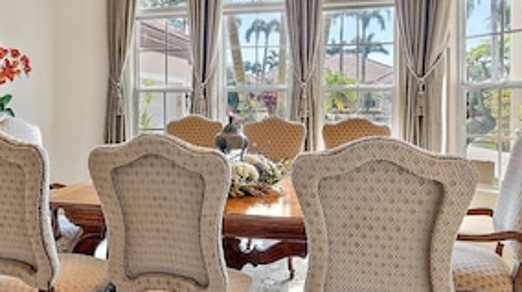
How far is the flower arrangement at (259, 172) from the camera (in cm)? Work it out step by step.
Endpoints: (231, 174), (283, 174)
Physical span ≈ 28.6 cm
Span in pixels = 283 − 231 = 52 px
Focal length ≈ 520 px
Distance from the camera = focal length × physical span ÷ span in pixels = 520 × 28.6 ÷ 52 = 286.0 cm
